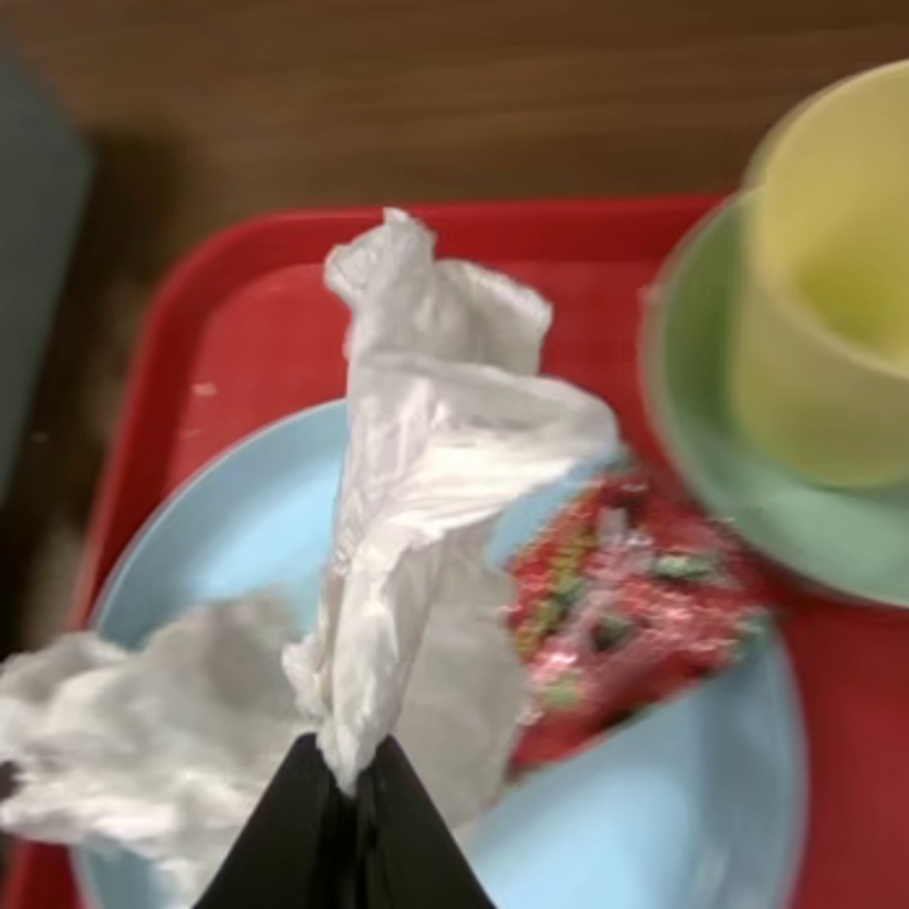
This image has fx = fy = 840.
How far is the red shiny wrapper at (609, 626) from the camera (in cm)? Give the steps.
Real size ≈ 5.2 cm
Edges: (549, 520), (651, 700)
Apparent size = √((651 − 549)² + (700 − 520)²) = 207 px
Depth = focal length × real size / apparent size = 840 × 5.2 / 207 = 21.1 cm
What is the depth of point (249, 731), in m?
0.210
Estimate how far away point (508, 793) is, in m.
0.222
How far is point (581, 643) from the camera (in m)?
0.217
